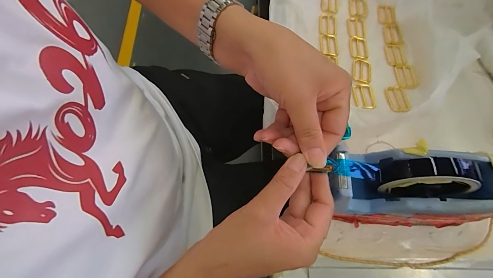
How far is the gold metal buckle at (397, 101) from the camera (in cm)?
40.8
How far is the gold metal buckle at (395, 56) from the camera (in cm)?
44.5
